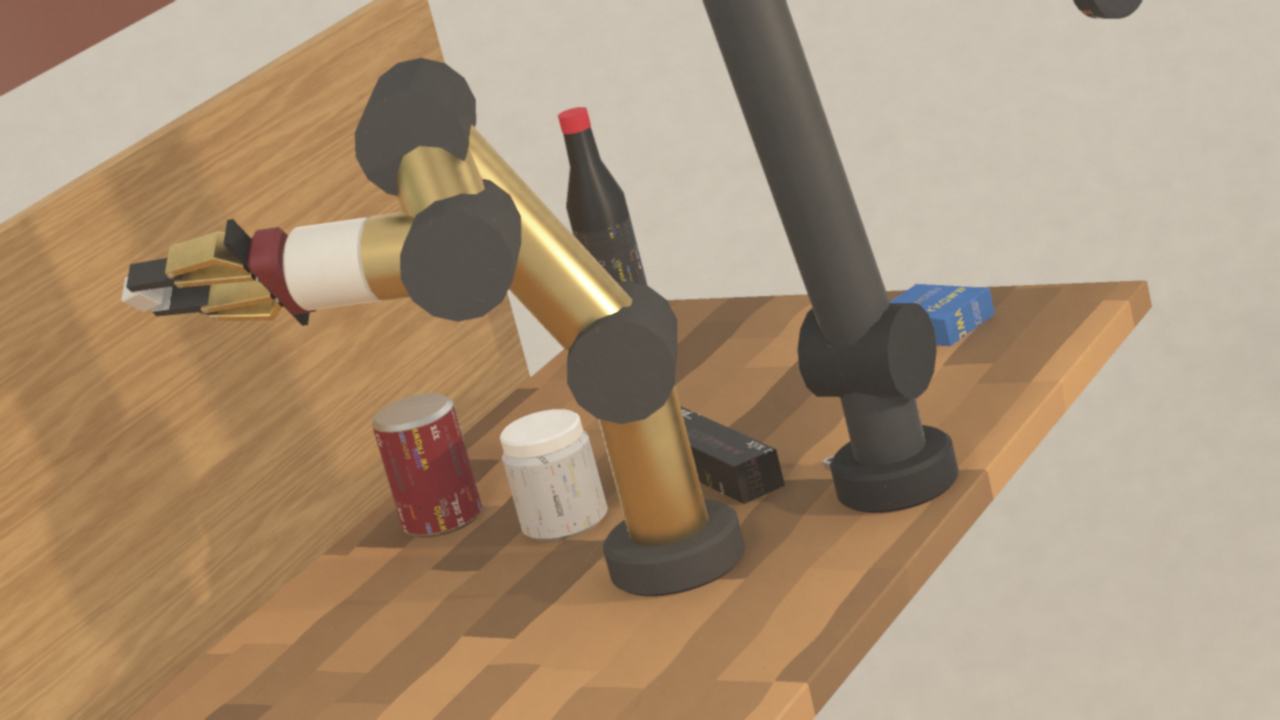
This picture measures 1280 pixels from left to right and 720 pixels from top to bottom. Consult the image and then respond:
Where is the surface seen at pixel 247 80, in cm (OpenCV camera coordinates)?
(-37.1, -26.4, 281.5)

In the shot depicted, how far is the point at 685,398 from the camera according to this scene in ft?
9.15

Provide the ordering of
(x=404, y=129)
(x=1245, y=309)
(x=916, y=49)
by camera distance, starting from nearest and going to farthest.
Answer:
1. (x=404, y=129)
2. (x=1245, y=309)
3. (x=916, y=49)

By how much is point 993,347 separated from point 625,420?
506mm

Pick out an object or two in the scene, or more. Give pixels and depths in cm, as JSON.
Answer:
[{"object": "bottle", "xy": [598, 203], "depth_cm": 293.6}]

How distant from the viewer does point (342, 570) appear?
8.537 ft

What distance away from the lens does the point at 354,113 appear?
9.656 ft

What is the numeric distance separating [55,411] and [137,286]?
266 mm

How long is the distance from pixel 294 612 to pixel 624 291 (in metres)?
0.43

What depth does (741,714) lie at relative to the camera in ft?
7.13

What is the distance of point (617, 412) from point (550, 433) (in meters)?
0.19

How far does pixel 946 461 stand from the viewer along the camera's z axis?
96.21 inches

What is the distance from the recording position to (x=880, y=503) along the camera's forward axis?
2.44 m

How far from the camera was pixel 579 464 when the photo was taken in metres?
2.53

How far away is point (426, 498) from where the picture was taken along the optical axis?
2605 millimetres

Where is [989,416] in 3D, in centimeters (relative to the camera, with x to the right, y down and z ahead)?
(30.2, 4.9, 257.5)

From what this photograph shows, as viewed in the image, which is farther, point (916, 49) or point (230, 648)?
point (916, 49)

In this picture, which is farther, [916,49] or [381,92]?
[916,49]
